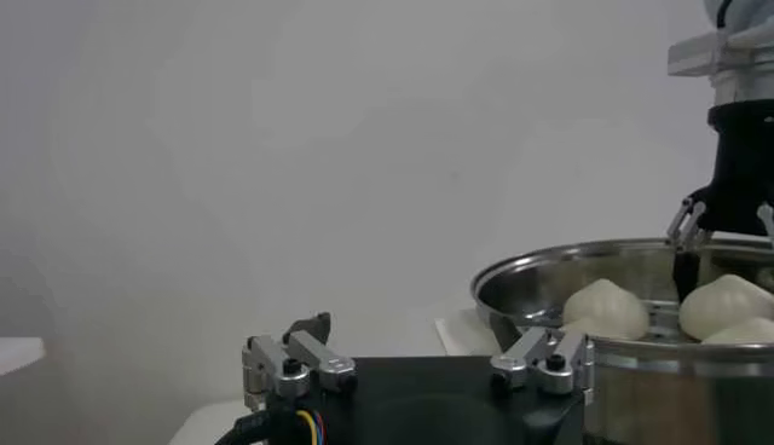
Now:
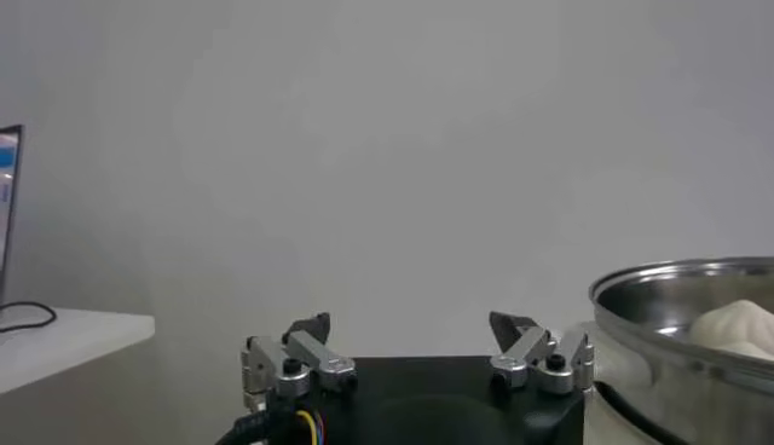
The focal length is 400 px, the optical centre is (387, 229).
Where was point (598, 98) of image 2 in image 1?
[489, 100]
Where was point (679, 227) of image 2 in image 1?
[564, 217]
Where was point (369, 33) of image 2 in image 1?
[269, 35]
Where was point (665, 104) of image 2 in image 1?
[548, 105]
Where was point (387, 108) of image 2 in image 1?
[291, 110]
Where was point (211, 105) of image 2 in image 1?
[103, 108]
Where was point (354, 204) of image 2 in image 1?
[264, 207]
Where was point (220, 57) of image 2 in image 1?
[111, 57]
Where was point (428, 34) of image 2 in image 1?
[328, 37]
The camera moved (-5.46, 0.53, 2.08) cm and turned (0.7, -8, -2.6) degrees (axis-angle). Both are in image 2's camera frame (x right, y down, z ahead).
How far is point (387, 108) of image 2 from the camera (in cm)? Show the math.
Same point in image 1: (291, 110)
Lens distortion: small
Without the rotation = (291, 110) rotated by (-0.7, 8, 2.6) degrees = (354, 115)
Shift in x = 354 - 387 = -33 px
Pixels from centre = 354 - 387 = -33 px
Depth = (focal length · move right - pixels from centre · move ahead) / shift = (400 · (-5.46) - (-33) · 2.08) / (-33) = (-2184 - (-68.64)) / (-33) = -2115.36 / (-33) = 64.1 cm
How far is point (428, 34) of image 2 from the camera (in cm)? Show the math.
Same point in image 1: (328, 37)
Lens distortion: small
Without the rotation = (328, 37) rotated by (-0.7, 8, 2.6) degrees = (393, 44)
Shift in x = 393 - 428 = -35 px
Pixels from centre = 393 - 387 = 6 px
Depth = (focal length · move right - pixels from centre · move ahead) / shift = (400 · (-5.46) - 6 · 2.08) / (-35) = (-2184 - 12.48) / (-35) = -2196.48 / (-35) = 62.8 cm
